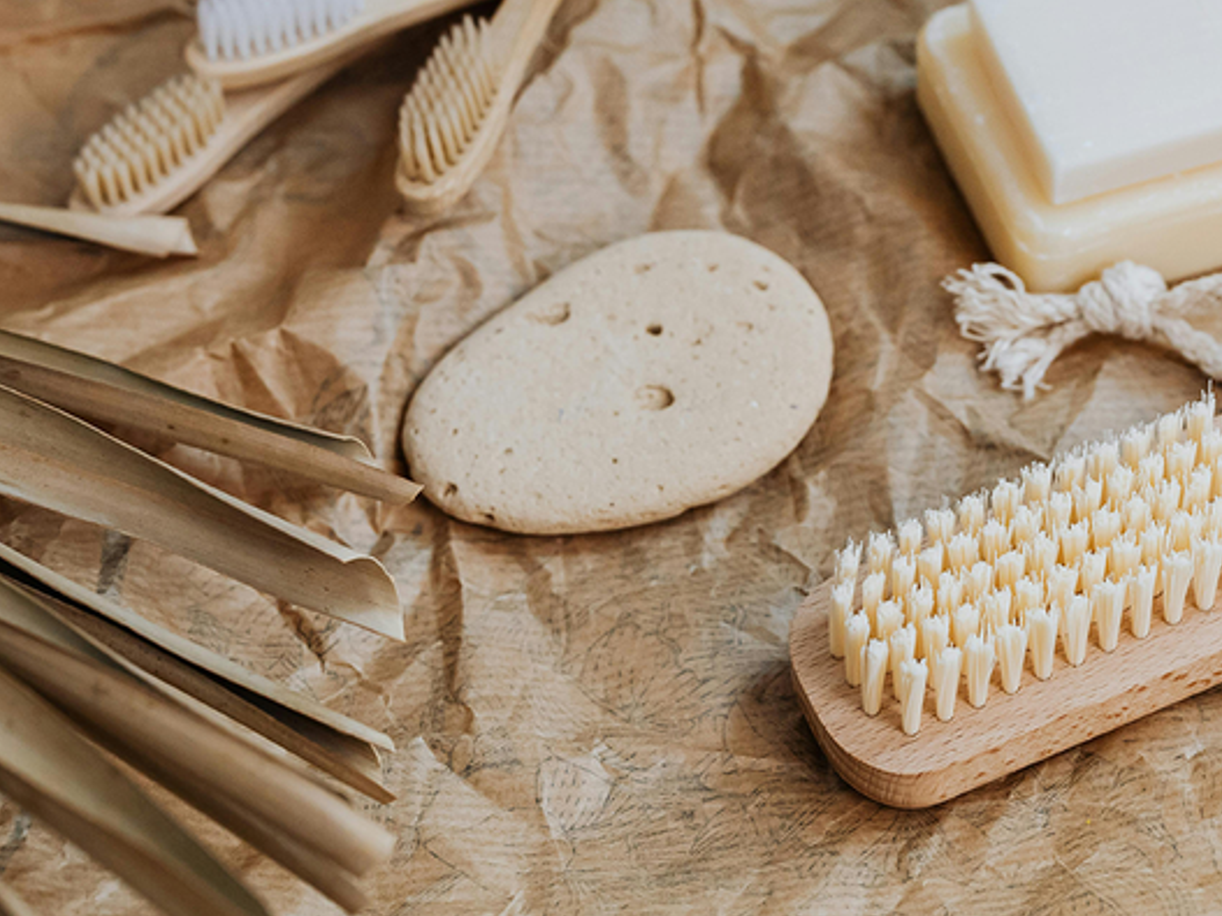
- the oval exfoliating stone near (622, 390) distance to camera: 44 centimetres.
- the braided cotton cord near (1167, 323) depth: 44 centimetres.
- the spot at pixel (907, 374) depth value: 45 centimetres.
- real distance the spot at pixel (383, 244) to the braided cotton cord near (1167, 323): 13 centimetres.
